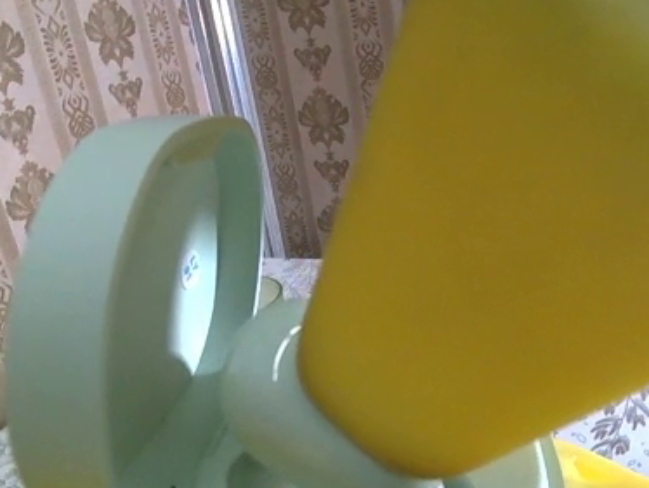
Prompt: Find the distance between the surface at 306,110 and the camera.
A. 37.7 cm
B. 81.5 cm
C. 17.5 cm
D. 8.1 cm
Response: B

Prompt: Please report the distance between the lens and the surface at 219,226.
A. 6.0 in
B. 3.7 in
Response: B

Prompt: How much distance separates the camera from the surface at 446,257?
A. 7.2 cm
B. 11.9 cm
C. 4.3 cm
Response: C

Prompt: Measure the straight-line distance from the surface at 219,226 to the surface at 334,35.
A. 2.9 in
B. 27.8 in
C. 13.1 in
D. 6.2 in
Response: B

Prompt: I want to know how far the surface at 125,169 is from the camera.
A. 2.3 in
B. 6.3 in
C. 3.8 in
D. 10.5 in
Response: A

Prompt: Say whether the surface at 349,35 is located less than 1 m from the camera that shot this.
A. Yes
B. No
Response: A

